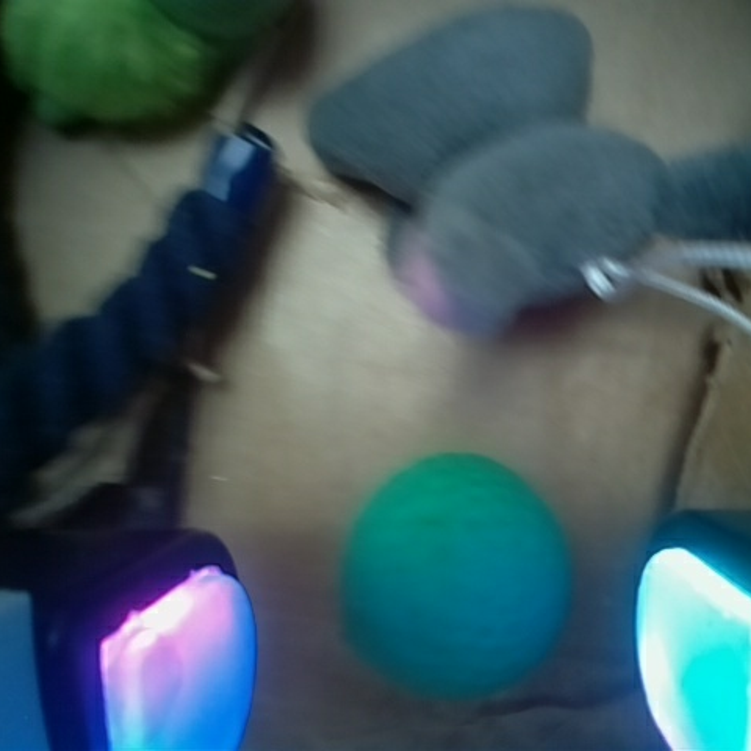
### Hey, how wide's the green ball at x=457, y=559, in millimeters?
About 37 mm, judging by the image.

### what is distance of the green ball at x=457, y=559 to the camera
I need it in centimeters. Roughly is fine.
Around 8 cm.

